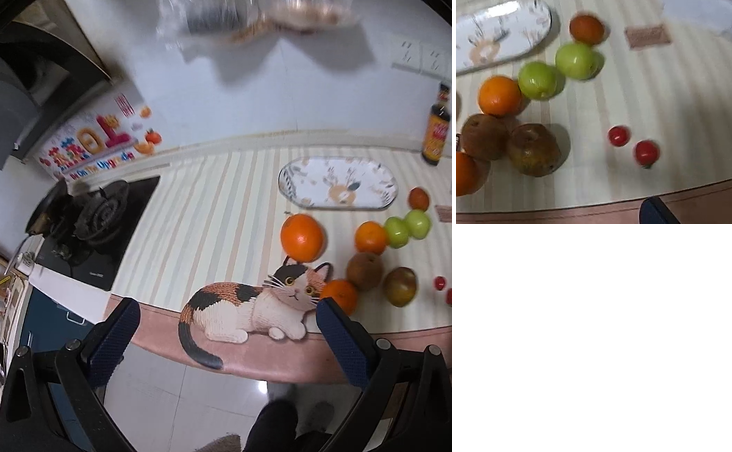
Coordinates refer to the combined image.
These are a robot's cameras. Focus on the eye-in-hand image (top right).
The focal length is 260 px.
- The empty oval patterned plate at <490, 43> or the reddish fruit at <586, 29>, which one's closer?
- the reddish fruit
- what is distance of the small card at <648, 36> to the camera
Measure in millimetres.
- 411 millimeters
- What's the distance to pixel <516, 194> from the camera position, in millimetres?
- 305 millimeters
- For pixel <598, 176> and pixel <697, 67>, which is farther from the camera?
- pixel <697, 67>
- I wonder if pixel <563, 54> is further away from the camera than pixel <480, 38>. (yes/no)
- no
